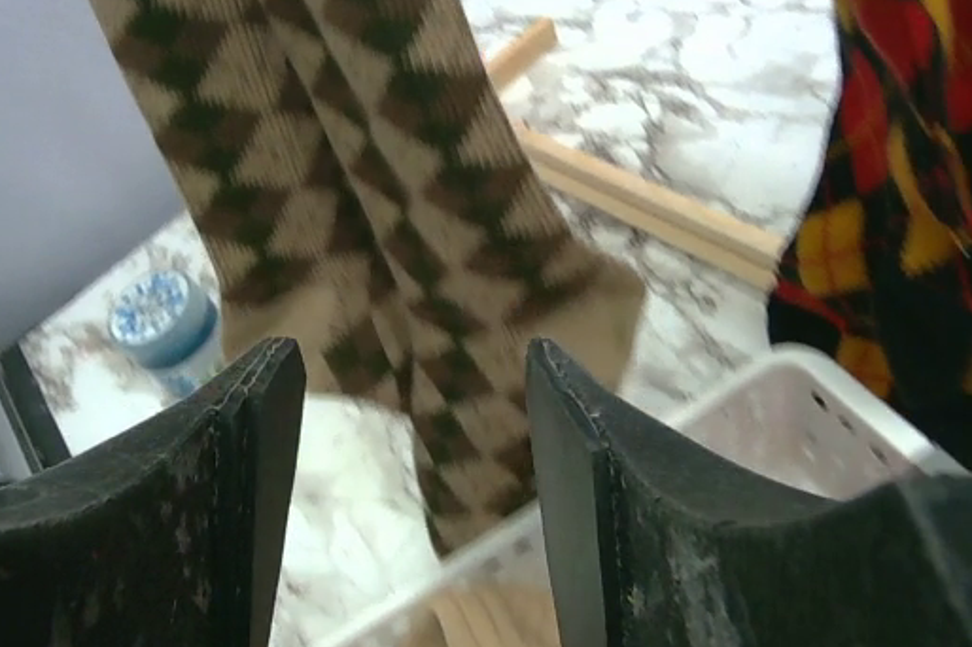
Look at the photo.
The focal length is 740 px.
For someone behind the camera facing the same way, is the white basket at (793, 417) on their left-hand side?
Options: yes | no
Answer: no
Which half of the frame is the better place to drop a tool that must not touch the part of the white basket at (793, 417), right or left?
Options: left | right
Answer: left
